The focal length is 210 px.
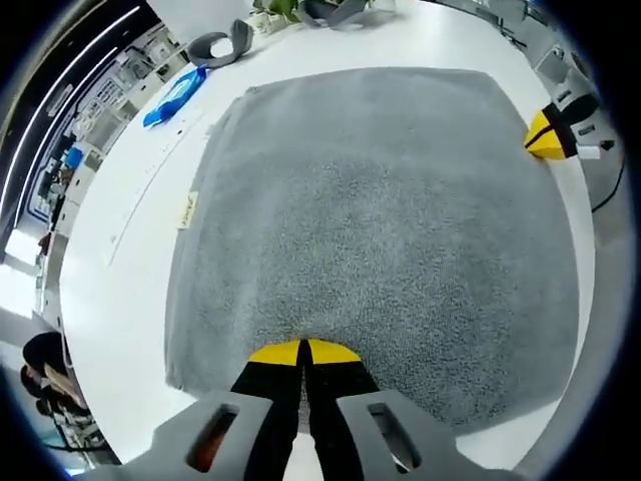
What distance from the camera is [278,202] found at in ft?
0.497

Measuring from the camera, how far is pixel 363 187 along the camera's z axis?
0.138 m

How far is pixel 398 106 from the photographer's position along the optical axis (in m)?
0.155

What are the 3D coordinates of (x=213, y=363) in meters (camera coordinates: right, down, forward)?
(-0.072, 0.086, 0.124)

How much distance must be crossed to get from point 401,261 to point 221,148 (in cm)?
20.3

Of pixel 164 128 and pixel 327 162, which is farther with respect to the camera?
pixel 164 128

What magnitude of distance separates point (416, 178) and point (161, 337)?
0.252m

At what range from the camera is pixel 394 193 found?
0.131 meters

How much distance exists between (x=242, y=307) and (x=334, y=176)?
11.0 cm

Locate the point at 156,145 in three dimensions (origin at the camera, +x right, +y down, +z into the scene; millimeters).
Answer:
(-277, -173, 270)

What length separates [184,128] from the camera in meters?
0.252

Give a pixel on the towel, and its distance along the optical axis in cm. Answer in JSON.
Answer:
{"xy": [382, 220], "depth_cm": 12.8}

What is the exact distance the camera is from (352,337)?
111 millimetres

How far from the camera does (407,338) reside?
10.3 centimetres

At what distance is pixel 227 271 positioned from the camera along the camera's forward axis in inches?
5.73

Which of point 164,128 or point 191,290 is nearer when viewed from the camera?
point 191,290

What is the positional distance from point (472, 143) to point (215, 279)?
23.5 cm

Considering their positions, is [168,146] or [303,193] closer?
[303,193]
